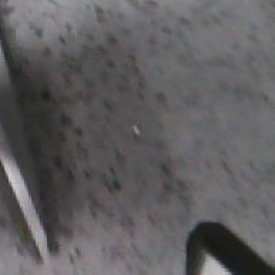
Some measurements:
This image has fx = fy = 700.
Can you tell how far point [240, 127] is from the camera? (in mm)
211

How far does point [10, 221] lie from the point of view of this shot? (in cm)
19.5

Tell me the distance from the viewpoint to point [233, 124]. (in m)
0.210

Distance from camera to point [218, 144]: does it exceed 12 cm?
Yes.

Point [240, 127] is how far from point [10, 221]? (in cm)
7.2

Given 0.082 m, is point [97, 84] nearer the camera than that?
No.

